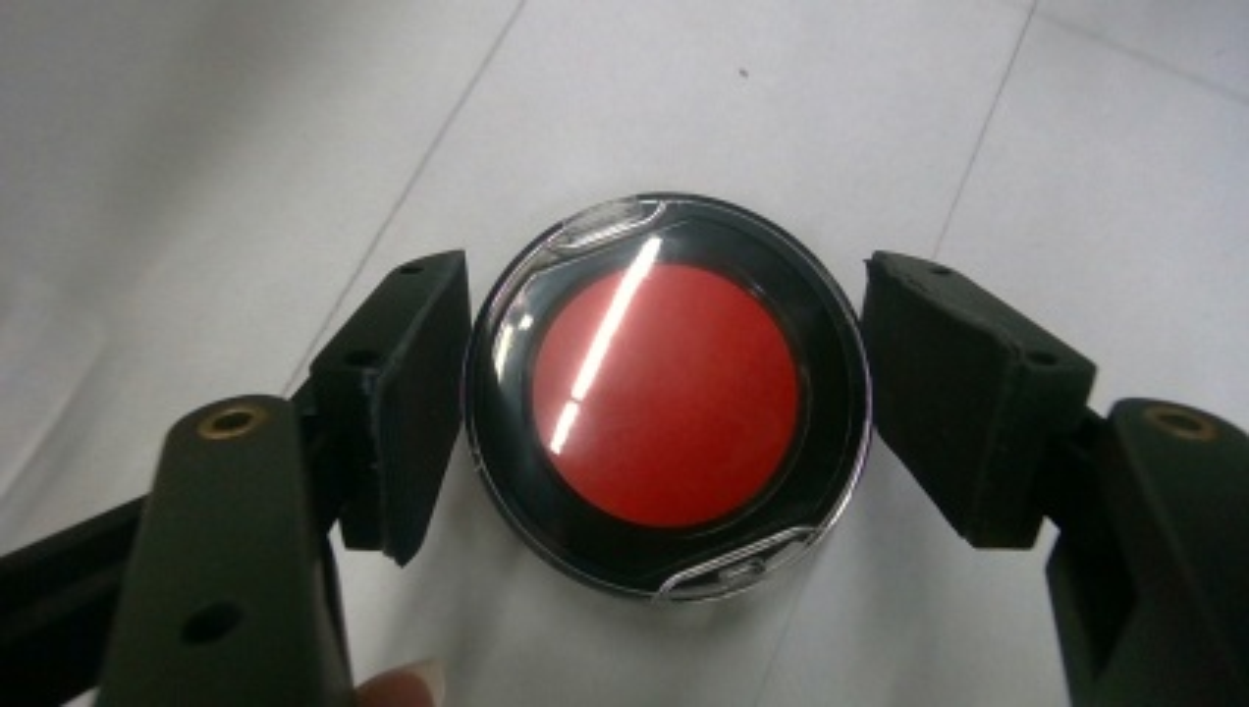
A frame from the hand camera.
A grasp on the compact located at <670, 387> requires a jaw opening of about 2.2 inches.
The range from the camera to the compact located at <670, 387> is 3.5 inches.
